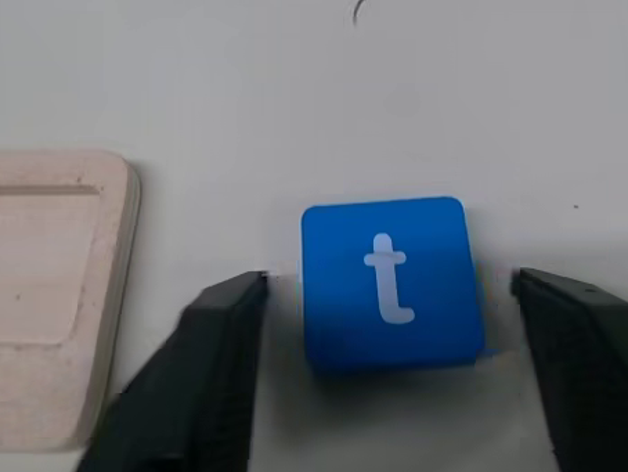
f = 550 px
Operator: How far apart are point <361, 11> and point <385, 40> in real space, point to point? Measure in mm.
Robot: 12
Operator: Please tell me whether point <347, 338> or point <121, 146> is farther from the camera.
Robot: point <121, 146>
Operator: Of point <541, 352> and point <385, 40>, which is a longer way from the camera?
Robot: point <385, 40>
Operator: Find the depth of point <361, 11>. Measure in mm.
Robot: 143
